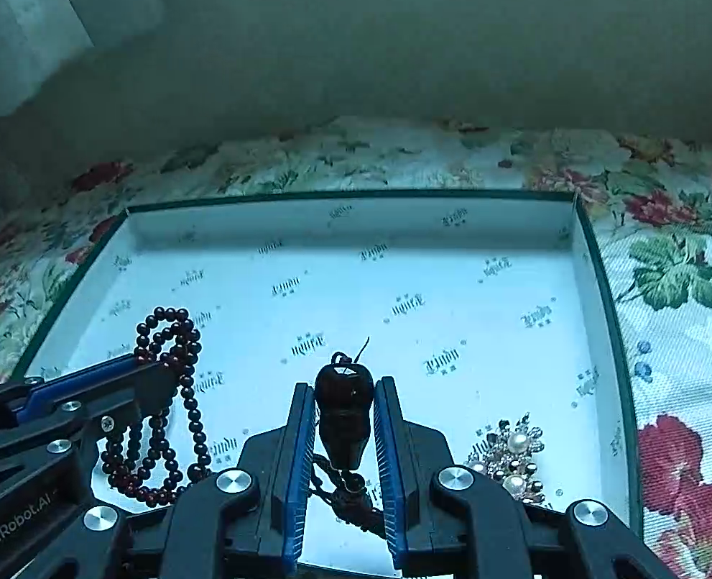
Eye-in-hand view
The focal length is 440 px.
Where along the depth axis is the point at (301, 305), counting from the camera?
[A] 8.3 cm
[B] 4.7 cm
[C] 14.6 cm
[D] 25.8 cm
D
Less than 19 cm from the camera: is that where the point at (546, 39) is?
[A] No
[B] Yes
A
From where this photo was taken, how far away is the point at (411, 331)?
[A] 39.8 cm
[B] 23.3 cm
B
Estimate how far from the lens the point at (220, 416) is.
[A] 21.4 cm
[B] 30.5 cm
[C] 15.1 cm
A
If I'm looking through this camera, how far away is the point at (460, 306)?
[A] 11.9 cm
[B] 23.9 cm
B
